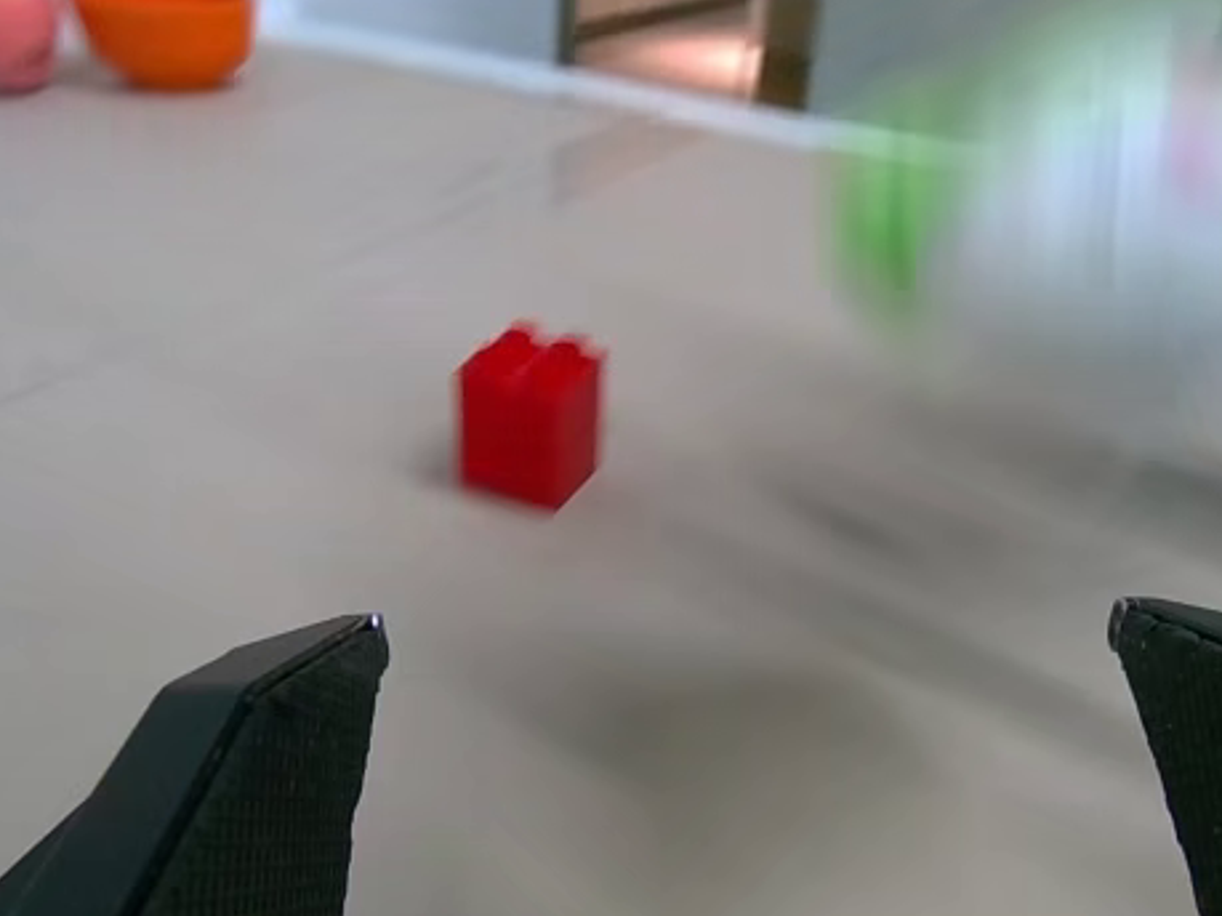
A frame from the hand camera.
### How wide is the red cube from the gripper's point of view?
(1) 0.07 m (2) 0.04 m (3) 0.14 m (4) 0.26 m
2

